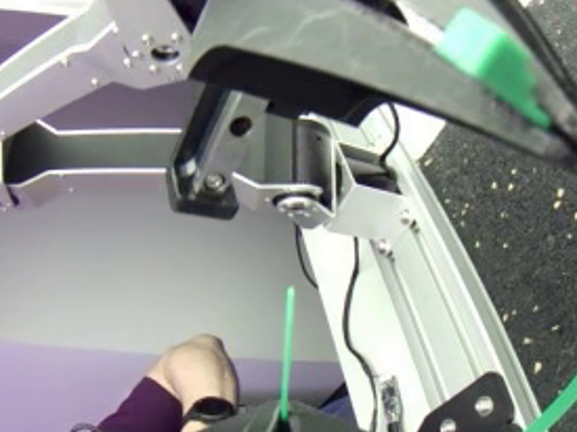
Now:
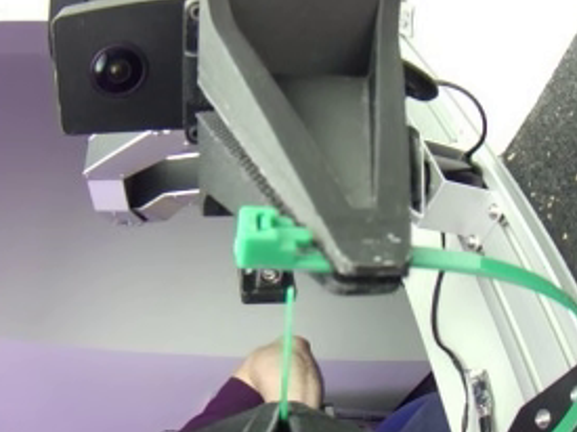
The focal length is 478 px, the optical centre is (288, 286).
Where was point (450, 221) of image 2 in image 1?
[361, 225]
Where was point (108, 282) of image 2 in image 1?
[31, 275]
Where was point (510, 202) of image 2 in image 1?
[423, 208]
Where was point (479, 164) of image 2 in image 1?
[394, 168]
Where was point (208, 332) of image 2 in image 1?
[130, 328]
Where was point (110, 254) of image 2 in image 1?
[35, 247]
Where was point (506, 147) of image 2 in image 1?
[424, 153]
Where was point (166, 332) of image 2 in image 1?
[88, 327]
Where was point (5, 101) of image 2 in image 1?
out of view
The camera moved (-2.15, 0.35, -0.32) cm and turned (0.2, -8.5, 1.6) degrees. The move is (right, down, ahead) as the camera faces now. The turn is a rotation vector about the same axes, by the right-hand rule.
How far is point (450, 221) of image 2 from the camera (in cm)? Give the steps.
Match in image 1: (361, 225)
Lens distortion: too large to triangulate
Depth by eye ~ 41.4 cm
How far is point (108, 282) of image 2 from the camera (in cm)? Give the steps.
Match in image 1: (31, 275)
Lens distortion: too large to triangulate
Depth by eye ~ 145.8 cm
